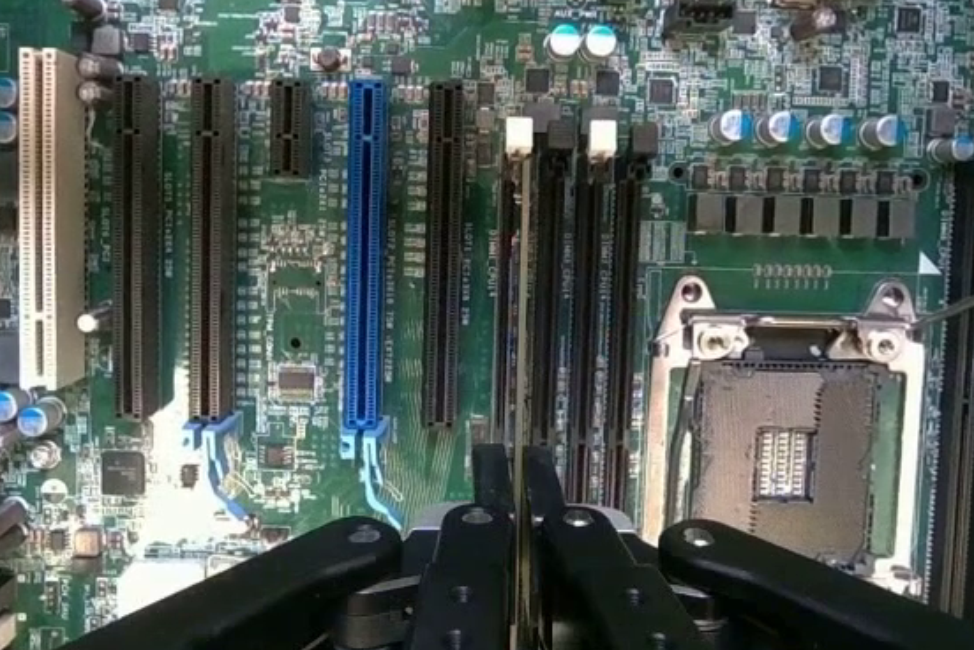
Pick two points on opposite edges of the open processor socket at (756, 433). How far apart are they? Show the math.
True size: about 7.7 cm
Edge pixels: (647, 431), (920, 438)
Apparent size = sqrt((920 - 647)^2 + (438 - 431)^2) = 273 px
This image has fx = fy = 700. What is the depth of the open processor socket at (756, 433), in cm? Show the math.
Depth = focal length * true size / apparent size = 700 * 7.7 / 273 = 19.7 cm
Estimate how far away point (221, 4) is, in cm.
18.5
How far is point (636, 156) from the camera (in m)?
0.17
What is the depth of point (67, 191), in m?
0.18
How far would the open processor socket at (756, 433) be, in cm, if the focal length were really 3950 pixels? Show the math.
Depth = focal length * true size / apparent size = 3950 * 7.7 / 273 = 111.4 cm
